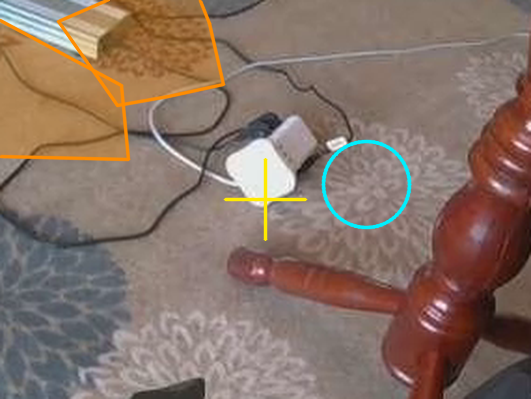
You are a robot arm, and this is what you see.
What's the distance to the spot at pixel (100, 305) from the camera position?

3.5 ft

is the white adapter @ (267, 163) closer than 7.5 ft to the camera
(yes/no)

Yes

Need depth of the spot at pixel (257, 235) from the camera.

4.0 ft

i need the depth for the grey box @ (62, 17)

4.9 ft

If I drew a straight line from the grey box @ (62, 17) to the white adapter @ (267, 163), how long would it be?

1.9 ft

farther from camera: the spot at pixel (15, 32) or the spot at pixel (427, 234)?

The spot at pixel (15, 32)

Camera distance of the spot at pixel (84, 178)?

4.1 ft

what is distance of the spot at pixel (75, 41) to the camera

4.9 ft

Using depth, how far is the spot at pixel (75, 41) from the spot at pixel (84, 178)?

1.2 ft

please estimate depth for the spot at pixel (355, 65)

5.4 ft

